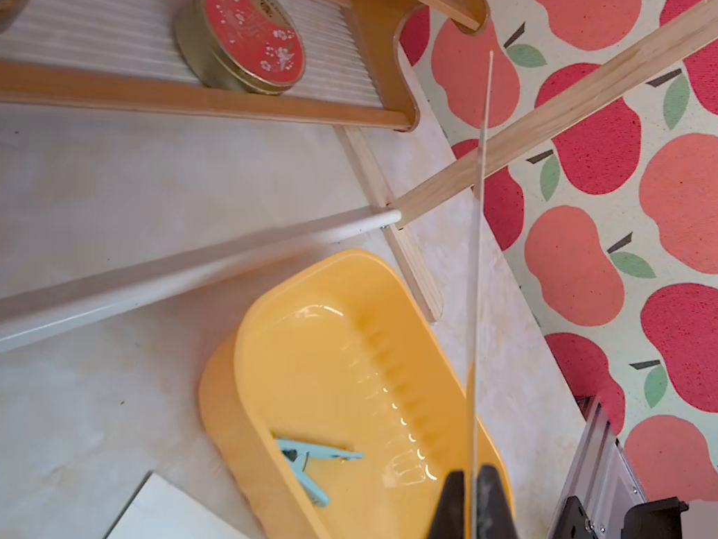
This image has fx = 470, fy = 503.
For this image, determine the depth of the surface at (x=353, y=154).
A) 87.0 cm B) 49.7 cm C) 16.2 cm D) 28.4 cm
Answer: B
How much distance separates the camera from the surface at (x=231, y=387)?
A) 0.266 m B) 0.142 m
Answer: A
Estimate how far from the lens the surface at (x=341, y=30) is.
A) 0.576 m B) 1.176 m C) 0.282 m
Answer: A
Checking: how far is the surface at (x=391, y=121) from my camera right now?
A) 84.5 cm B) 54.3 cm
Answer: B
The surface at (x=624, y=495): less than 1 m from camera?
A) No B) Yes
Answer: B
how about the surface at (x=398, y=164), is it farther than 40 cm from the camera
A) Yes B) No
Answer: A
